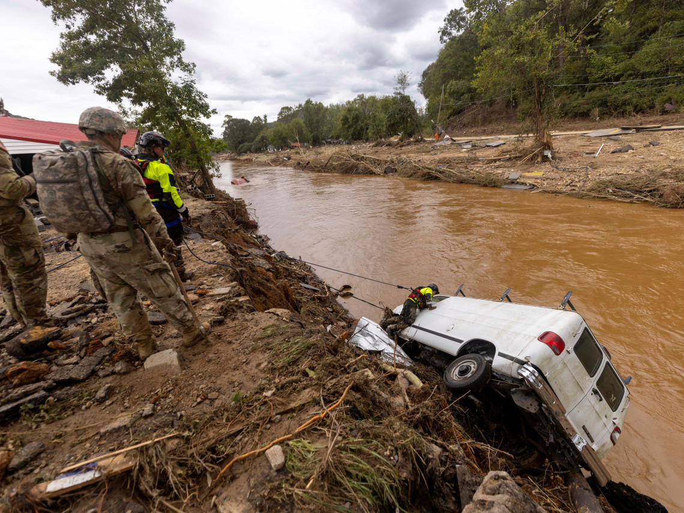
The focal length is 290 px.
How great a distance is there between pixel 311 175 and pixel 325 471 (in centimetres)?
2743

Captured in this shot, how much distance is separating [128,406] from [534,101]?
64.7 feet

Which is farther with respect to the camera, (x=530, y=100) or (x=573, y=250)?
(x=530, y=100)

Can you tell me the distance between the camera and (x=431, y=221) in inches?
445

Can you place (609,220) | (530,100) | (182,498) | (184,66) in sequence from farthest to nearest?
1. (530,100)
2. (184,66)
3. (609,220)
4. (182,498)

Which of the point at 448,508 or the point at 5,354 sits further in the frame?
the point at 5,354

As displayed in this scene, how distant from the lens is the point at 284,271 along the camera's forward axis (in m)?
6.80

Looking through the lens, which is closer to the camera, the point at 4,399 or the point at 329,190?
the point at 4,399

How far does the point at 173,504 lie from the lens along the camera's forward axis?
1.66 m

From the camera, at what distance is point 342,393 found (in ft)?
7.60

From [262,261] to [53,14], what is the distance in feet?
51.8

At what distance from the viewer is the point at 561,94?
25.0 metres

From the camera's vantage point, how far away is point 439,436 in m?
2.23

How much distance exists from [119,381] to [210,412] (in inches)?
38.5

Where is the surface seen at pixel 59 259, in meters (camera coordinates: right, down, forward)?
(-5.91, 0.05, 6.00)

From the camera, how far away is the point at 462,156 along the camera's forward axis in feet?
67.6

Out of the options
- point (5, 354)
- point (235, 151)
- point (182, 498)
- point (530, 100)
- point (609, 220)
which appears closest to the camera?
point (182, 498)

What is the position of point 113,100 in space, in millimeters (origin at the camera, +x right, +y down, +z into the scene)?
(-12753, -8737, 16110)

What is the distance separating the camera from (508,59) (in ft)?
47.0

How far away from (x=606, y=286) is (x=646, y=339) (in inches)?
66.4

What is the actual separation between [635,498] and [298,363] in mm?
3028

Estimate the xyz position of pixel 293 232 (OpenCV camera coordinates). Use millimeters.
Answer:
(-1936, -978, 11696)

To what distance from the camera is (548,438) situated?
2.54 metres
